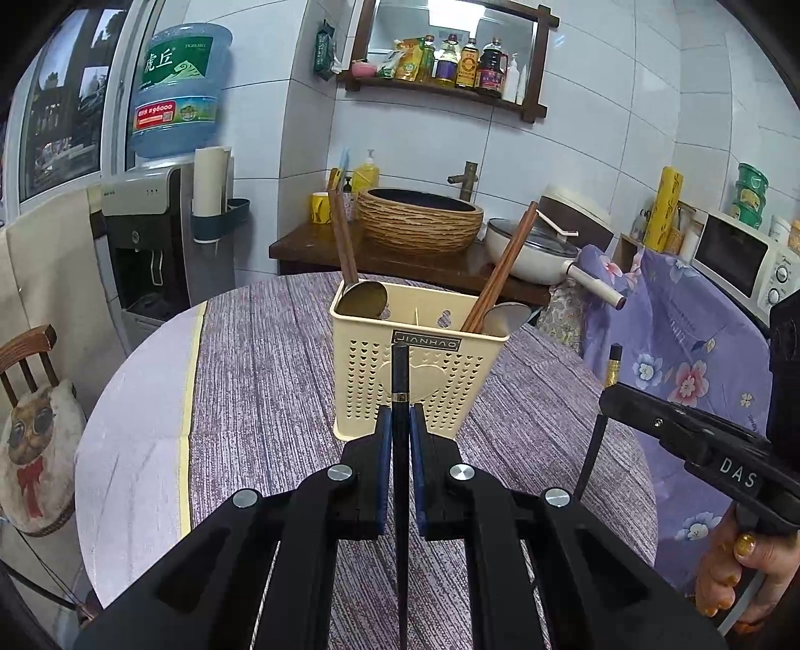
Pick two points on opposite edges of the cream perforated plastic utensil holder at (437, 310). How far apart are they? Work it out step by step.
Actual span ≈ 13.2 cm
Opposite edges: (334, 361), (495, 358)
Span in the image = √((495 - 334)² + (361 - 358)²) = 161 px
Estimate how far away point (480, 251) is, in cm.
95.5
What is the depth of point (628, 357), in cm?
77.2
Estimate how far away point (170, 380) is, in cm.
31.5
